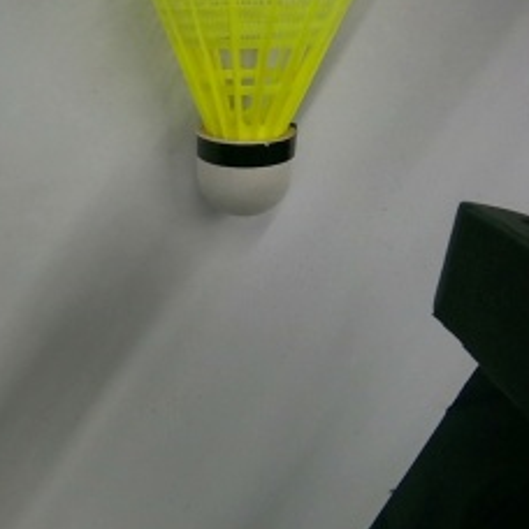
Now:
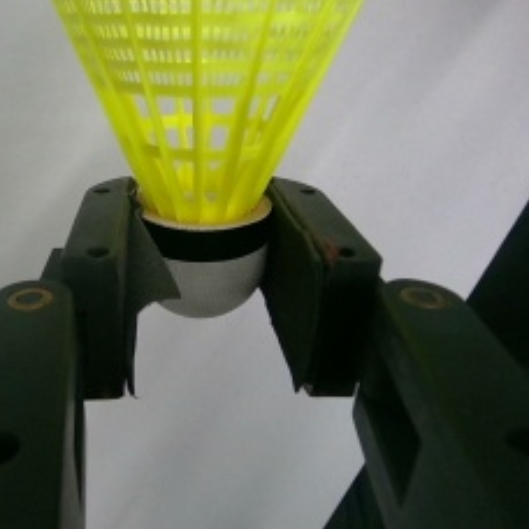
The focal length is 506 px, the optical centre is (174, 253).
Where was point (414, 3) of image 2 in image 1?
[401, 32]
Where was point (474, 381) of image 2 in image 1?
on the gripper
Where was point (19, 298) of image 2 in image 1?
on the gripper
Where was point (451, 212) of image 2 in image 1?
hidden
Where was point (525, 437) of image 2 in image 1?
on the gripper
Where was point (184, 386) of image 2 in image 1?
[127, 504]
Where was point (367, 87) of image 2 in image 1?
[340, 145]
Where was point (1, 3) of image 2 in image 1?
out of view
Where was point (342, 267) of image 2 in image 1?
on the gripper
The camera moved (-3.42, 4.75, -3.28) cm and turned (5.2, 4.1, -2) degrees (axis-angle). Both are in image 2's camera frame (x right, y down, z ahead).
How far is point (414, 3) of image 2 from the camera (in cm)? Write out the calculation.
Match in image 1: (401, 32)
Lens distortion: small
With the camera's turn undone = (401, 32) rotated by (-5.2, -4.1, 2) degrees = (358, 97)
Shift in y = 97 - 3 = 94 px
Pixels from centre = 97 - 253 = -156 px
Depth = (focal length * move down - pixels from centre * move ahead) / shift = (506 * 4.75 - (-156) * (-3.28)) / 94 = (2403.5 - 511.68) / 94 = 1891.82 / 94 = 20.1 cm
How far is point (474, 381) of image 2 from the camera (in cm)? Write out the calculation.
Match in image 1: it moves with the camera, so can't triangulate
Depth ≈ 6.1 cm
